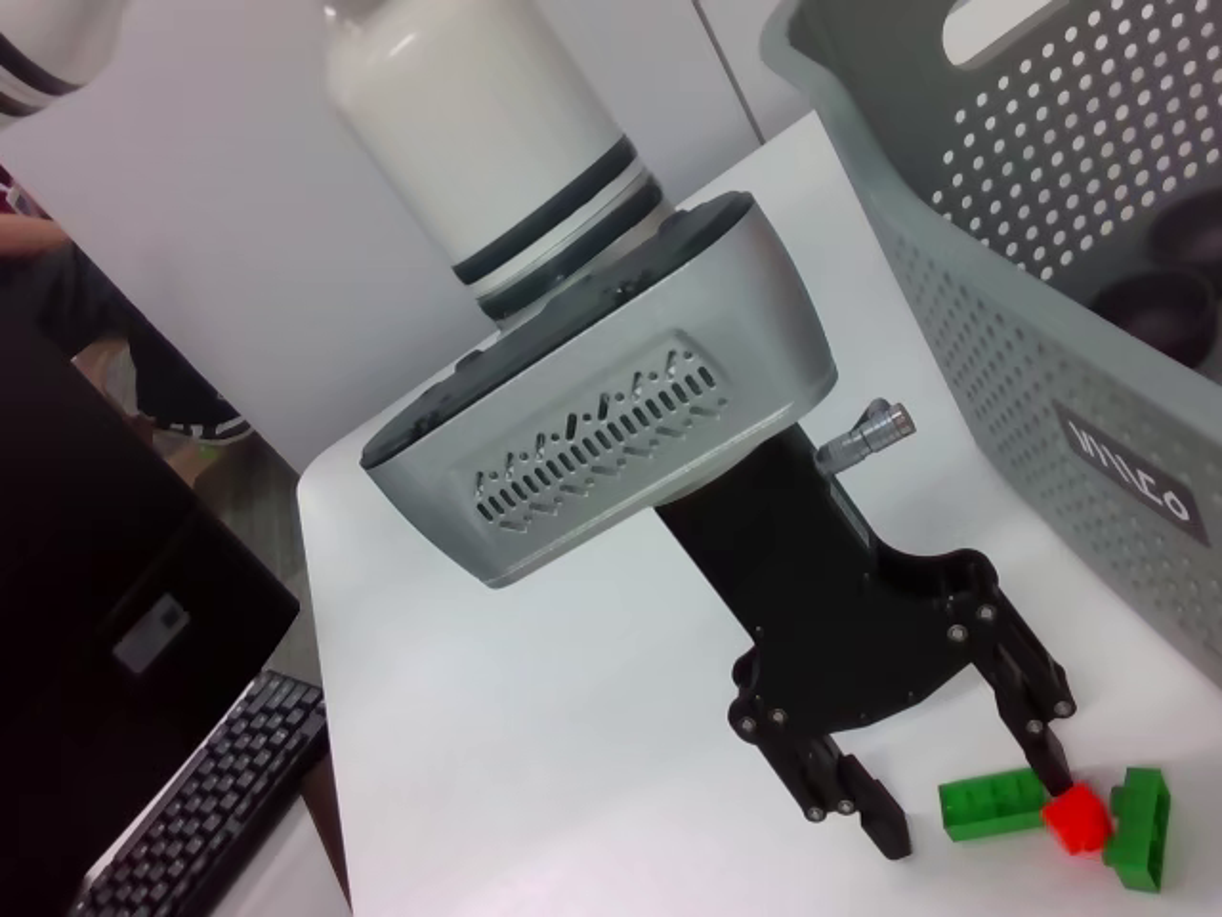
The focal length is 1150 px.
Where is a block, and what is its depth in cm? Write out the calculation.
Pixel: (1072, 818)
Opposite edges: (1057, 840), (1105, 804)
Size in the image = √((1105 − 1057)² + (840 − 804)²) = 60 px
True size ≈ 1.7 cm
Distance from the camera = focal length × true size ÷ size in the image = 1150 × 1.7 ÷ 60 = 32.6 cm
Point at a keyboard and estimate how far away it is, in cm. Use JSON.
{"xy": [201, 810], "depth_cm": 85.1}
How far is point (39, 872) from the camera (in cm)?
75.1
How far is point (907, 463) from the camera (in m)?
0.48
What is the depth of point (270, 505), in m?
2.16
